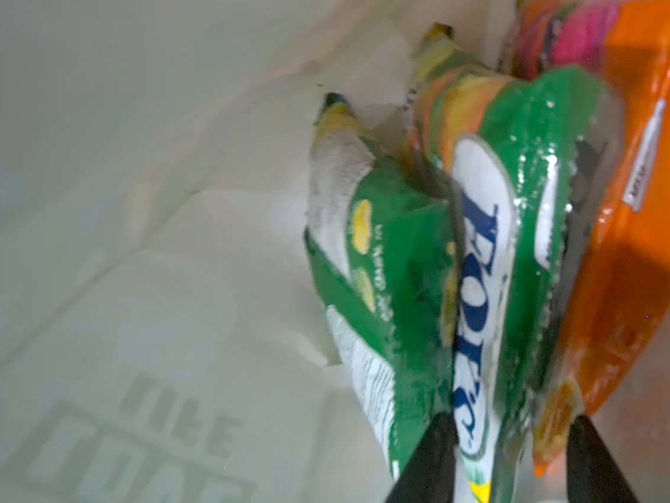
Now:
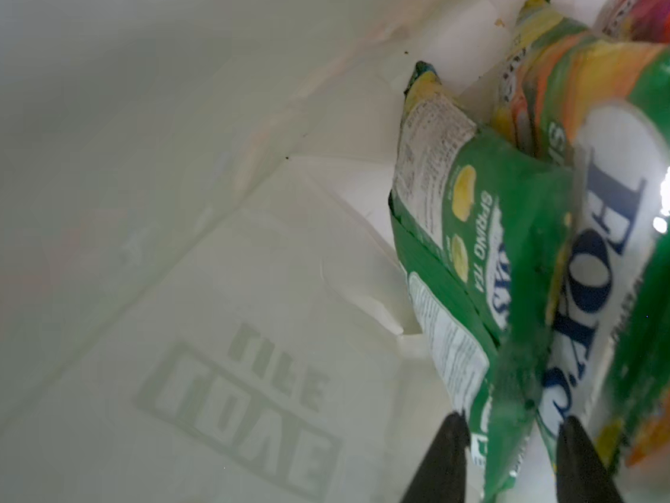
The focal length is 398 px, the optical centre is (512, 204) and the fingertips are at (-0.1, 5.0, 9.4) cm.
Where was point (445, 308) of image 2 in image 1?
[361, 338]
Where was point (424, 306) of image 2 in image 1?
[341, 339]
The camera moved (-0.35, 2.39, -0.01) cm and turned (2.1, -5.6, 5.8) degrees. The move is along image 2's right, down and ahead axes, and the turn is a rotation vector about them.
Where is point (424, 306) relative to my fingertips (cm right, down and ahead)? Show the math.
Match in image 1: (341, 339)
Lens distortion: small
With the camera's turn undone = (341, 339) rotated by (-2.1, 5.6, -5.8) degrees = (398, 365)
Disparity in y = 365 − 306 = 59 px
Pixels from centre = 365 − 204 = 161 px
Depth = (focal length × move down − pixels from centre × move ahead) / disparity = (398 × 2.39 − 161 × (-0.01)) / 59 = (951.22 − (-1.61)) / 59 = 952.83 / 59 = 16.1 cm
Right of the camera ≈ -3.6 cm
Down from the camera ≈ 3.9 cm
Offset = (right, down, depth) − fingertips = (-3.6, 3.9, 16.1) − (-0.1, 5.0, 9.4) = (-3.5, -1.1, 6.7) cm
Between the fingers? no
